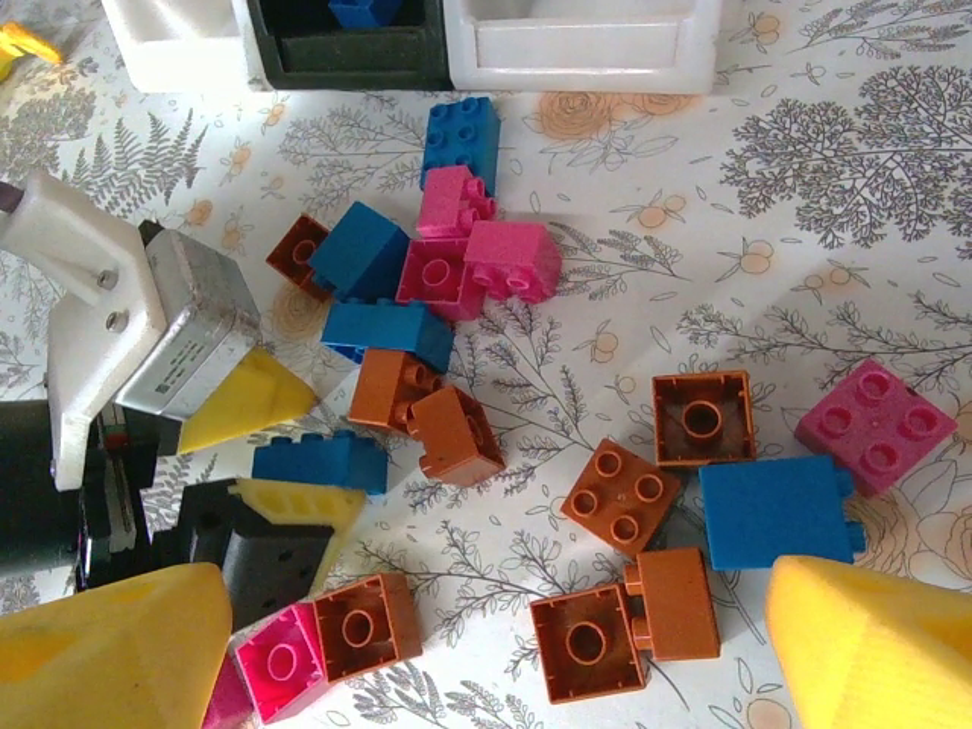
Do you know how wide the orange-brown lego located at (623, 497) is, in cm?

about 3.2 cm

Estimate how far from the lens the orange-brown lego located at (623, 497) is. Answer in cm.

about 20.5 cm

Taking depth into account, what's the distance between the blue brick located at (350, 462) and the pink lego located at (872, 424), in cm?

about 18.6 cm

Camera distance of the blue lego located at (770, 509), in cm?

about 17.7 cm

